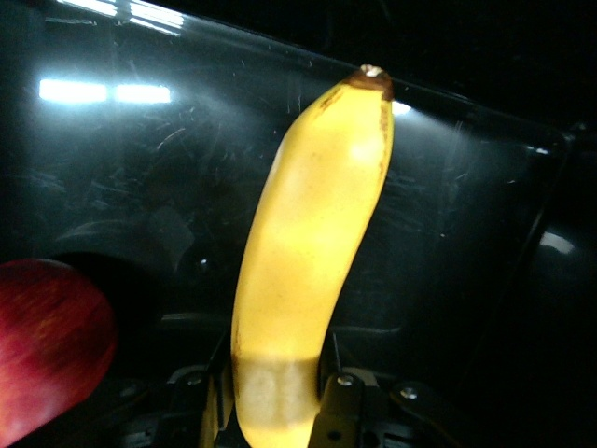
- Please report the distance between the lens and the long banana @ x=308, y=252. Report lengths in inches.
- approx. 4.3 inches
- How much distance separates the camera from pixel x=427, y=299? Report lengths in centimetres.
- approx. 18.3 centimetres
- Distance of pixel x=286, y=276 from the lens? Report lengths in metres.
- approx. 0.113 metres
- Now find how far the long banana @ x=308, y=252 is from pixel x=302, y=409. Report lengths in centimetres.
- approx. 6.1 centimetres
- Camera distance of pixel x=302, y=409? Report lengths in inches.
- approx. 5.1 inches
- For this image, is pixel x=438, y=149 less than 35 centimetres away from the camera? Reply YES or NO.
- YES
